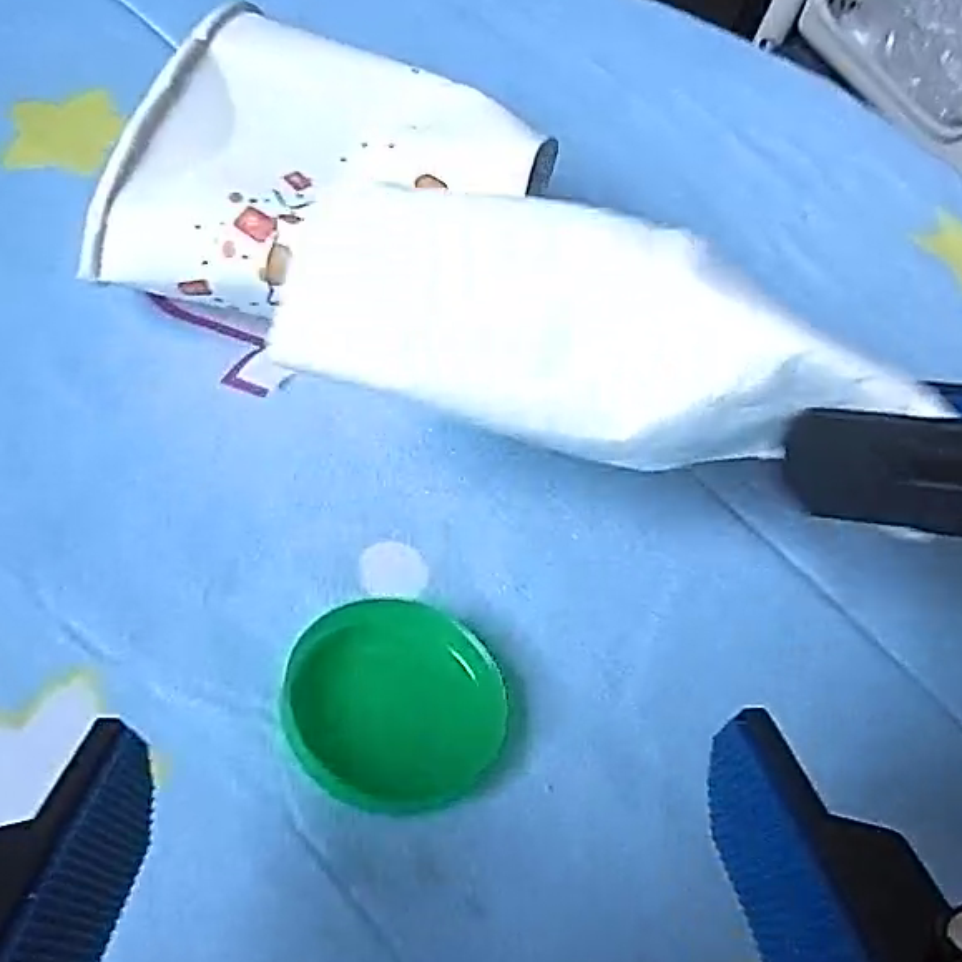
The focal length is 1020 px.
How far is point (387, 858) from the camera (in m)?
0.15
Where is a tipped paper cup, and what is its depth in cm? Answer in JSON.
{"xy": [284, 168], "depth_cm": 19.0}
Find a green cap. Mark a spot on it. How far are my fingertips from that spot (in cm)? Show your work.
Where the fingertips would meet: at (437, 752), depth ≈ 13.1 cm
Green cap: at (396, 726), depth ≈ 16.7 cm
Ahead = object depth - fingertip depth = 16.7 - 13.1 = 3.6 cm
Right of the fingertips ≈ -0.7 cm
Down from the fingertips ≈ 0.5 cm
Distance = sqrt(ahead^2 + right^2 + down^2) = sqrt(3.6^2 + (-0.7)^2 + 0.5^2) = 3.7 cm
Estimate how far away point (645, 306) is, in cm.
15.6
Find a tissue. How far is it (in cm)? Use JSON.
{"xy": [550, 334], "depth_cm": 15.8}
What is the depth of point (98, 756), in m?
0.10
